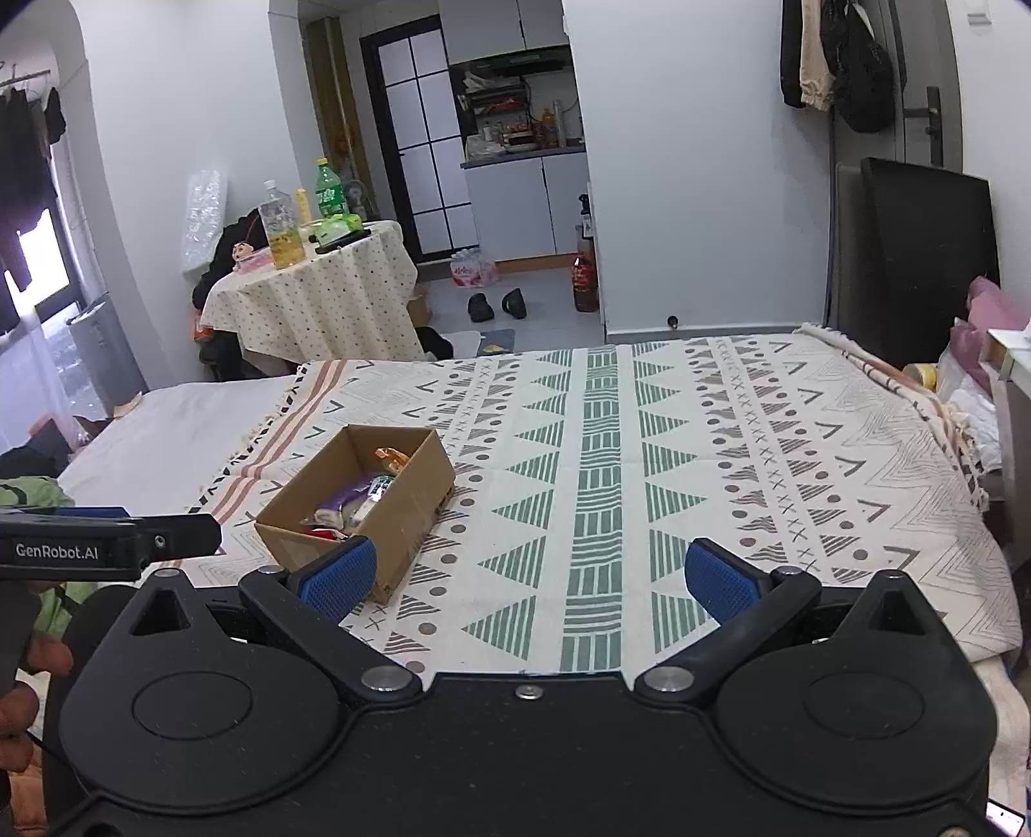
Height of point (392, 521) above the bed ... 7.1 cm
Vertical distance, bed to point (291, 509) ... 6.8 cm
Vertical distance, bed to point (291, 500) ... 7.6 cm
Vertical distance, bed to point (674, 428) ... 0.0 cm
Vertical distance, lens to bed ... 38.9 cm
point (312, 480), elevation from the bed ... 7.3 cm
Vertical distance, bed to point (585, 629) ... 0.0 cm
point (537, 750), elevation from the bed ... 33.4 cm
